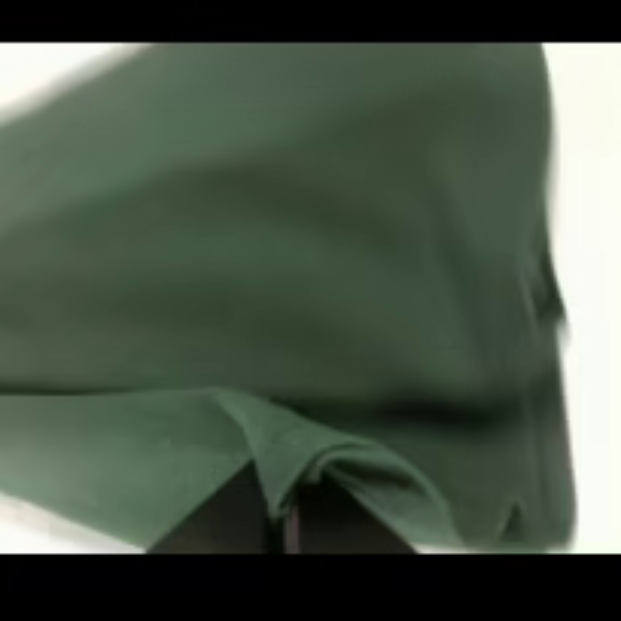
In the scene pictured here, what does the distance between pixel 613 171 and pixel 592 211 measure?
0.012 metres

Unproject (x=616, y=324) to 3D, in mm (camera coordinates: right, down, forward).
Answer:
(91, 4, 213)

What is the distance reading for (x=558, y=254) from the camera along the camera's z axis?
220 millimetres

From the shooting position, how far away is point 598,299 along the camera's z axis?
0.705 feet

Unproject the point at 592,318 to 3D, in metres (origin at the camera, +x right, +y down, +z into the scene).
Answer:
(0.085, 0.002, 0.217)

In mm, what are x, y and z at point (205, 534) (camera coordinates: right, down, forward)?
(-20, 44, 134)

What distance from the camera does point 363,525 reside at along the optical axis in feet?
0.464

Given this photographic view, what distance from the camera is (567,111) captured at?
8.32 inches

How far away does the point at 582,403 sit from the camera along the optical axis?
0.732 feet

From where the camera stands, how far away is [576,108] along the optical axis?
20.9 cm

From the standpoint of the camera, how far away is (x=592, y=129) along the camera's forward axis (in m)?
0.208

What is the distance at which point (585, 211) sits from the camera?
8.38 inches

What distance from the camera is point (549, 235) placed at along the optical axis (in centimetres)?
22.1

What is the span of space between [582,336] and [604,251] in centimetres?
2.7
